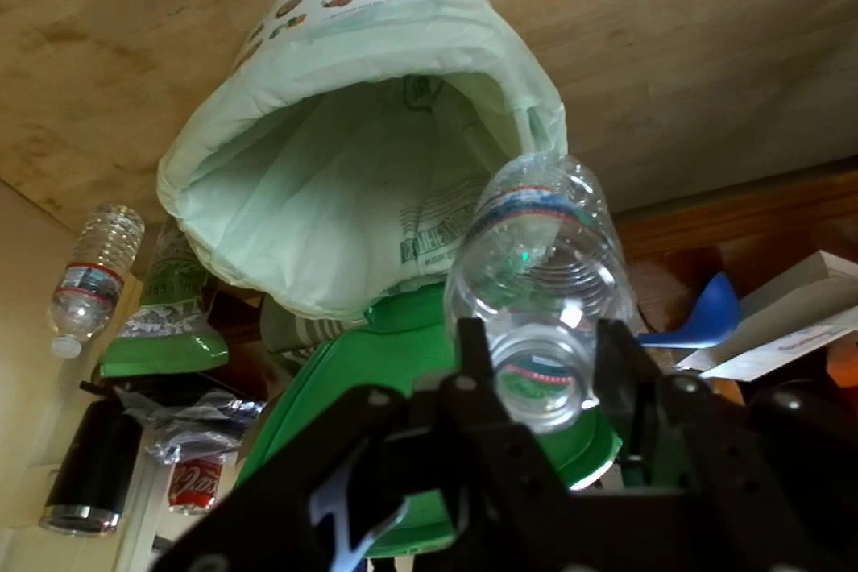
Tell me the distance from the camera to the lid seen at (384, 353). (Unit: cm) Tell me briefly. 47.8 cm.
Quick question, how long is the bottle seen at (88, 292) in cm? Tell me briefly. around 19.9 cm
what is distance of the bottle seen at (88, 292) to the camera
(Unit: cm) Tell me briefly. It's roughly 65.3 cm from the lens.
